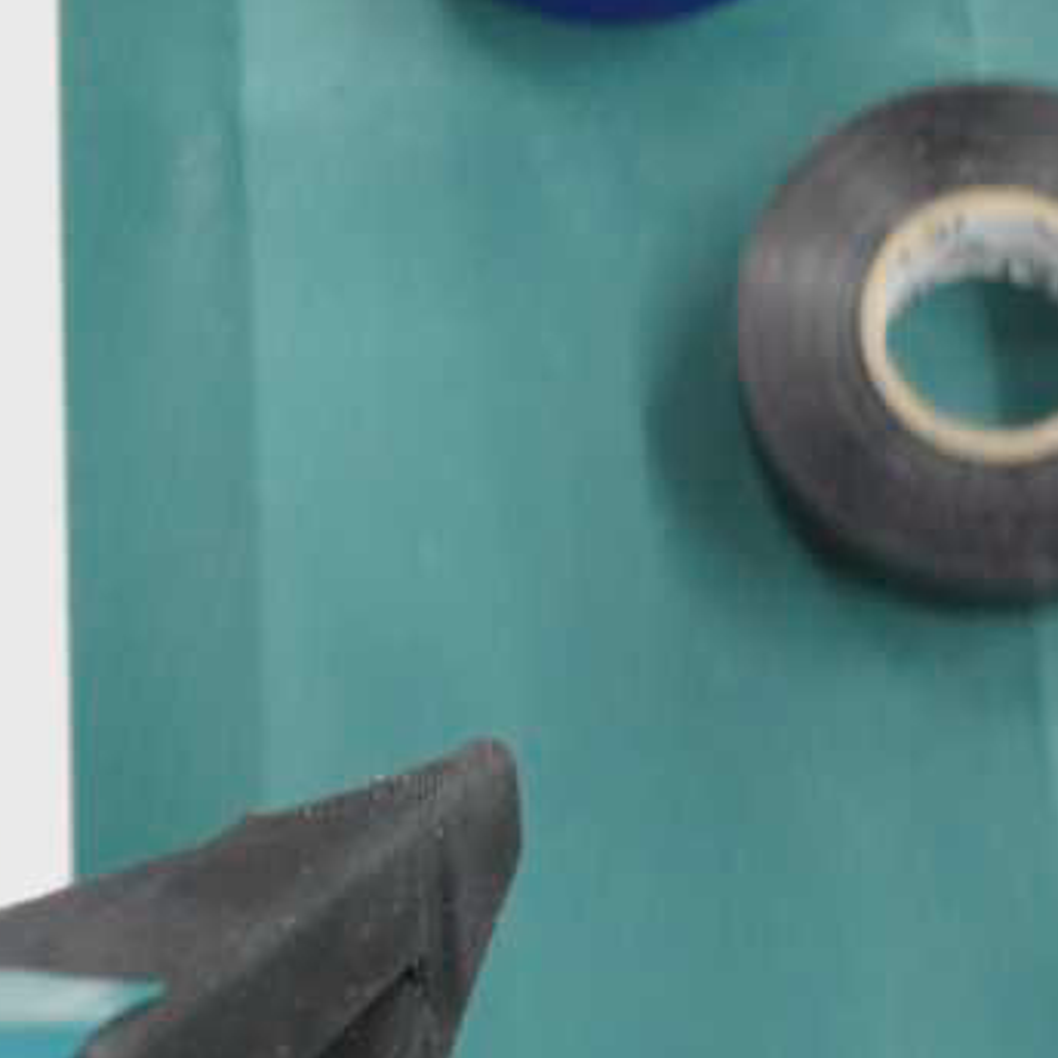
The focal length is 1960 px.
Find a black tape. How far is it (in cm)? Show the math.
Location: (948, 524)
Edge pixels: (998, 87), (998, 598)
Size in pixels = 598 - 87 = 511 px
Real size ~ 7.2 cm
Depth = focal length * real size / size in pixels = 1960 * 7.2 / 511 = 27.6 cm
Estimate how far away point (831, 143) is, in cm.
26.8
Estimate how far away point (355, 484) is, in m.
0.273
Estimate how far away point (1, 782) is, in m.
0.219
